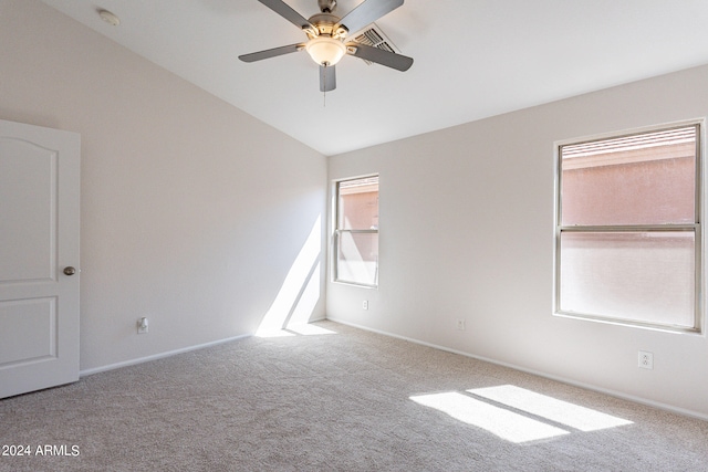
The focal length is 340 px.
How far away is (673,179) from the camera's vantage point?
2.53 meters

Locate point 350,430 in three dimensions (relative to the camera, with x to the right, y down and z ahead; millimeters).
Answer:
(-25, 1237, 2158)

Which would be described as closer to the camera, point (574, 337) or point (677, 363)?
point (677, 363)

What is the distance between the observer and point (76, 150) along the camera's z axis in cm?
279

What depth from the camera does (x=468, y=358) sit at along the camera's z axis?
137 inches

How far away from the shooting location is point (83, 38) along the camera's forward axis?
2.96 metres

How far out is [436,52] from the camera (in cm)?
266

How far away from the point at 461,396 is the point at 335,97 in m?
3.00

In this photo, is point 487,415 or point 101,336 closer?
point 487,415

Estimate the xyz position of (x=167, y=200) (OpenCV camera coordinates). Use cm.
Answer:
(-189, -36, 345)

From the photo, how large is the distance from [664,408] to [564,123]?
2.31m

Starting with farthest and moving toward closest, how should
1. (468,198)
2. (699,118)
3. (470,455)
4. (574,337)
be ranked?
(468,198) → (574,337) → (699,118) → (470,455)

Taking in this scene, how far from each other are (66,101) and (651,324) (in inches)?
198

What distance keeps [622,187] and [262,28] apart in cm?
315

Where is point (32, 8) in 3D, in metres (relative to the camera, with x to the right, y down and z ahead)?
(-2.58, -1.83, 2.72)

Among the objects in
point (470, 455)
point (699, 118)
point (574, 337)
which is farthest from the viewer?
point (574, 337)

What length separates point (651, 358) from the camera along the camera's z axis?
252 centimetres

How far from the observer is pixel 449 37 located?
2486mm

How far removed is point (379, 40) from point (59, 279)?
3.15m

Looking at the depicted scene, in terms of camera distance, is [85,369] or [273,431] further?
[85,369]

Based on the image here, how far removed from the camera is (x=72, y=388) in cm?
269

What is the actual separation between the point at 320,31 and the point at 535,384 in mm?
3158

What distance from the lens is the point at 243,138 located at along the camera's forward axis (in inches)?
158
